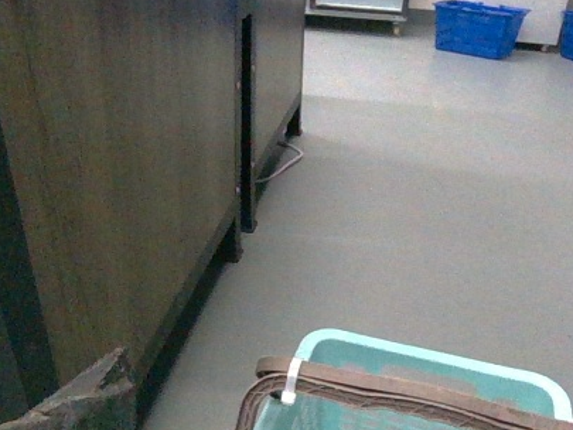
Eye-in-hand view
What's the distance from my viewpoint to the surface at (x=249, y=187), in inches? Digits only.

44.5

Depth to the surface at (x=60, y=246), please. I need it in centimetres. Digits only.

47.7

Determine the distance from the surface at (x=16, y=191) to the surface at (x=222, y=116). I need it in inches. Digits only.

20.7

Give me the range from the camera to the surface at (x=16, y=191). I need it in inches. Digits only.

16.3

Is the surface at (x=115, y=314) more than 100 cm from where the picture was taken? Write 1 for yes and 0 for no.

0

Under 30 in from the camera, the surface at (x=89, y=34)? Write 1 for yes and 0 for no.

1

